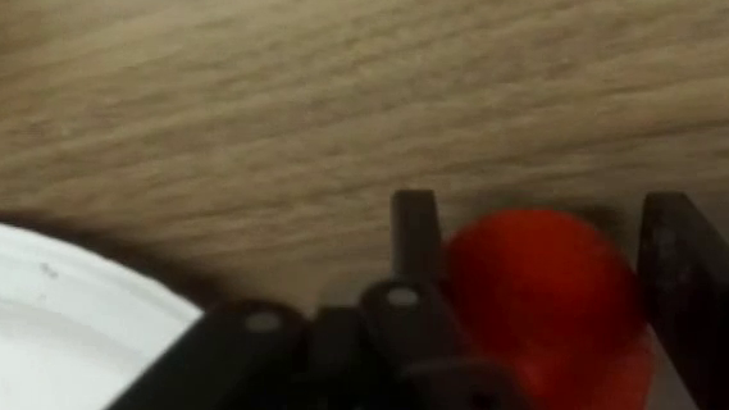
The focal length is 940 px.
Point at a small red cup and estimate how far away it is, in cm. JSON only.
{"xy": [550, 297], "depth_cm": 15.7}
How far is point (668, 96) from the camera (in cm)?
18.4
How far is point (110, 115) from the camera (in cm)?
20.5
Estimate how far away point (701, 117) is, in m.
0.184
